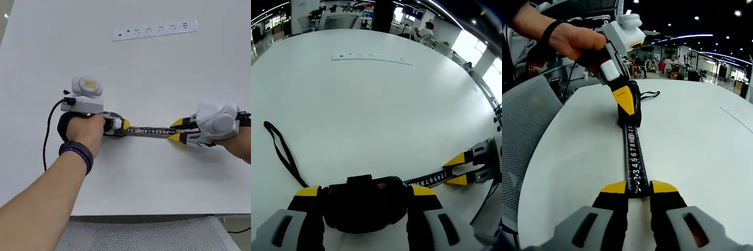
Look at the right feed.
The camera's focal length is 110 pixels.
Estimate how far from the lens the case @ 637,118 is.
It's roughly 0.214 m from the lens.
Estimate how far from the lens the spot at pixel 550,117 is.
It's roughly 0.306 m from the lens.
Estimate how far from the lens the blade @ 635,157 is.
It's roughly 0.148 m from the lens.
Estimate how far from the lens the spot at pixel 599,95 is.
It's roughly 0.415 m from the lens.
